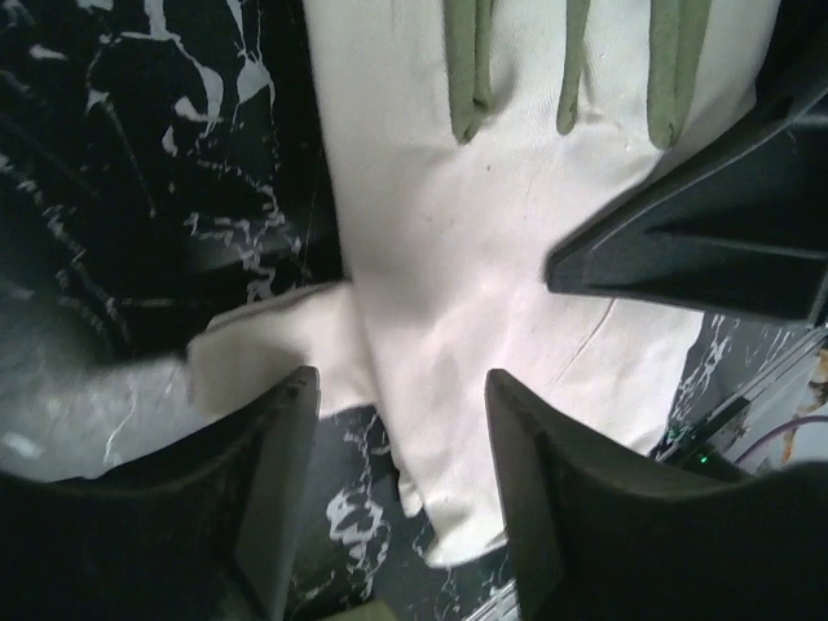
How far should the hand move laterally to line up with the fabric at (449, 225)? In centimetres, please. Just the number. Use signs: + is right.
1.4
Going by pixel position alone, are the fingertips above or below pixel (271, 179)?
below
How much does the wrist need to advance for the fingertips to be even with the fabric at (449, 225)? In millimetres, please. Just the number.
37
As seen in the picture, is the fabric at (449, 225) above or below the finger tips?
above
